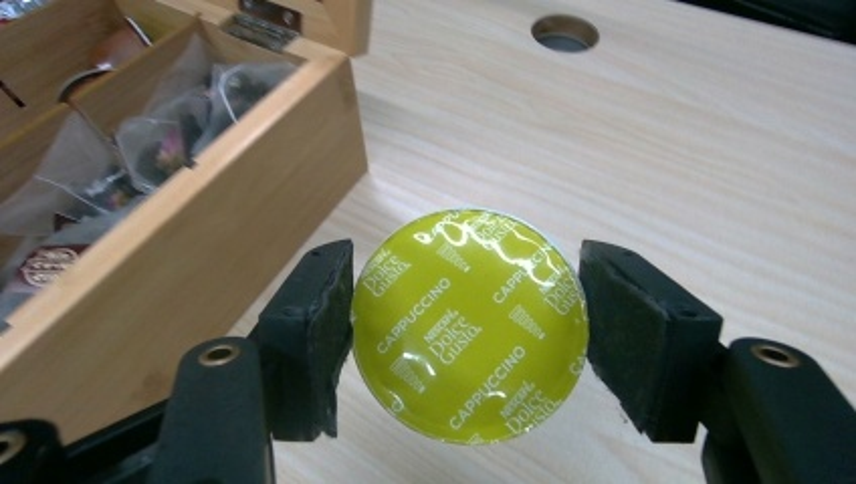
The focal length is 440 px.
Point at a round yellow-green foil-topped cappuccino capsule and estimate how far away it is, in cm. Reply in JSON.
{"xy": [467, 309], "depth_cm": 8.2}
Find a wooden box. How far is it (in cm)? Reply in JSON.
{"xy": [164, 283], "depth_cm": 15.3}
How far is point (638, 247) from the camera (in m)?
0.221
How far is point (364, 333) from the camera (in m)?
0.085
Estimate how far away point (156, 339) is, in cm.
16.0
